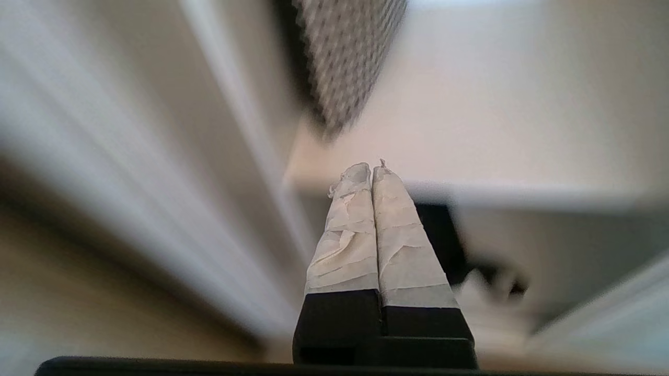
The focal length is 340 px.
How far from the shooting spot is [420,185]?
46.1 centimetres

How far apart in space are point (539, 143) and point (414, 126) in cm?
17.5

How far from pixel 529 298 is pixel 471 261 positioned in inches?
5.90

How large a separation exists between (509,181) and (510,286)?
1.555 feet

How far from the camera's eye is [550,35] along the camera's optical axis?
1.980ft

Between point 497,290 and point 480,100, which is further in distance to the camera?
point 497,290

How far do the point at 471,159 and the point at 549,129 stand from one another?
0.421ft

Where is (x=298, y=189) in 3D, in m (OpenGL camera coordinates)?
(-0.056, 0.002, -0.525)

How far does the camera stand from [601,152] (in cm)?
45.5

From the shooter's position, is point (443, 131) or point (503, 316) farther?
point (503, 316)

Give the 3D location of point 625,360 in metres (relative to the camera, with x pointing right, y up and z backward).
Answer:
(0.611, -0.356, -0.709)

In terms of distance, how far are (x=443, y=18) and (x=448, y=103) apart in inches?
9.78

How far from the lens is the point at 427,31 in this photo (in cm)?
65.2

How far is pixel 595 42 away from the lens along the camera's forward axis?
581 mm

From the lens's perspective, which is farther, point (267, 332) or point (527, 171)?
point (267, 332)

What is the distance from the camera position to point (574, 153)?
0.46m

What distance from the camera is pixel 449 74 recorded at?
1.893ft

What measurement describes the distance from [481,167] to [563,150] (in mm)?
117

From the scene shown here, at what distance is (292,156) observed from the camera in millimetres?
504

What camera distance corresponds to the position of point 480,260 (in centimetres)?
85.3

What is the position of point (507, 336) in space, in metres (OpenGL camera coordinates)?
(0.387, -0.327, -0.757)
